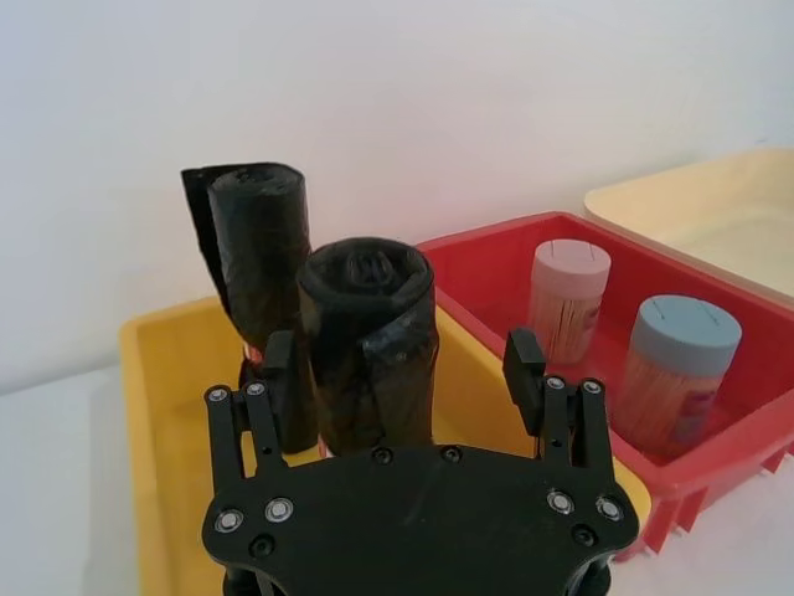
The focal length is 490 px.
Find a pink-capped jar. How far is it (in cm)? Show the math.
Position in the image: (568, 267)
Opposite edges: (555, 362), (576, 240)
Apparent size = √((576 - 555)² + (362 - 240)²) = 124 px
Real size ≈ 9.7 cm
Distance = focal length · real size / apparent size = 490 · 9.7 / 124 = 38.3 cm
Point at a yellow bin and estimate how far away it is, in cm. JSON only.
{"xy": [180, 350], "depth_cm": 33.2}
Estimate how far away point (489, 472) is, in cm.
11.6
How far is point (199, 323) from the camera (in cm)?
33.7
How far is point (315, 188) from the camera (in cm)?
38.7
